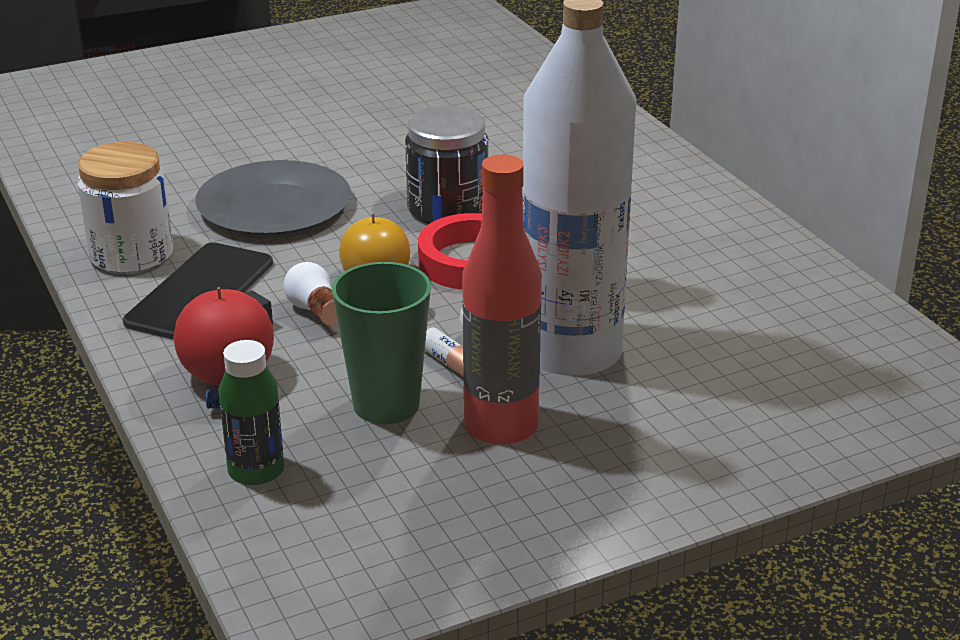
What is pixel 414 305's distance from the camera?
1181mm

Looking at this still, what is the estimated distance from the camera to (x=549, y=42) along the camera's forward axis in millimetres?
1908

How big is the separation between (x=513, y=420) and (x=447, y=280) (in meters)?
0.243

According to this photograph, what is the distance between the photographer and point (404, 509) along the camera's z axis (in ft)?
3.781

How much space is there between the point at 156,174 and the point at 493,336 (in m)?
0.419

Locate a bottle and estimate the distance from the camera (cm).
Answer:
(501, 314), 115.5 cm

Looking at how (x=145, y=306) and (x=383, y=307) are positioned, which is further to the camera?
(x=145, y=306)

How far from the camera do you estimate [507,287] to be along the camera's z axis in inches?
45.05

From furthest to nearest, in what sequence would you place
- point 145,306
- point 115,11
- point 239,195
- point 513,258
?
point 115,11 → point 239,195 → point 145,306 → point 513,258

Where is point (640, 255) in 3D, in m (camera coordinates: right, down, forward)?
(0.152, -0.061, 1.468)

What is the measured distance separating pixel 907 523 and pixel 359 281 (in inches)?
49.84

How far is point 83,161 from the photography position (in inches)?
55.42

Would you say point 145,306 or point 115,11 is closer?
point 145,306

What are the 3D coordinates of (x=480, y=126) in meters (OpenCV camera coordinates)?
(0.000, -0.185, 1.482)

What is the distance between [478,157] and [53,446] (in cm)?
117.1

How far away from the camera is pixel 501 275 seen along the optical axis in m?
1.142

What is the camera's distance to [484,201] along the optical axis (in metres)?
1.130

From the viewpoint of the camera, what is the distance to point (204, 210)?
4.977 ft
